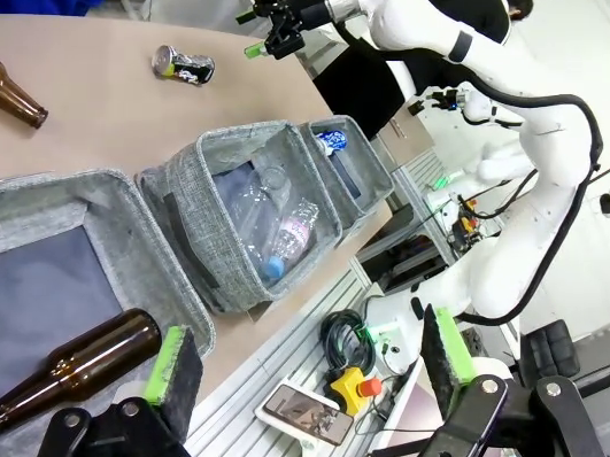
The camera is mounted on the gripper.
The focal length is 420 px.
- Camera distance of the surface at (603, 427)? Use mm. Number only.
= 2143
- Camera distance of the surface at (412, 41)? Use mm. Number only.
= 588
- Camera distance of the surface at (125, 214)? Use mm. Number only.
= 429
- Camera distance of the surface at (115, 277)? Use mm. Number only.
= 432
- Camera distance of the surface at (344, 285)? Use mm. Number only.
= 1056
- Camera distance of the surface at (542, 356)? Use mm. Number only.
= 2940
